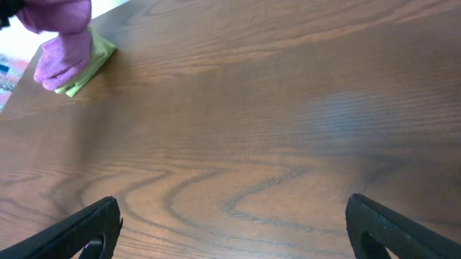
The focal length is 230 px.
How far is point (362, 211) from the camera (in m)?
0.080
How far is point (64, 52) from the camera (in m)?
0.521
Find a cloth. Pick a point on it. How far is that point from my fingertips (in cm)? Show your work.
Where the fingertips would meet: pixel (227, 214), depth ≈ 9.5 cm
Cloth: pixel (103, 49), depth ≈ 55.7 cm
Ahead = object depth - fingertip depth = 55.7 - 9.5 = 46.2 cm
Right of the fingertips ≈ -30.0 cm
Down from the fingertips ≈ -22.5 cm
Straight-line distance = √(ahead² + right² + down²) = √(46.2² + (-30.0)² + (-22.5)²) = 59.5 cm
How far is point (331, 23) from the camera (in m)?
0.327
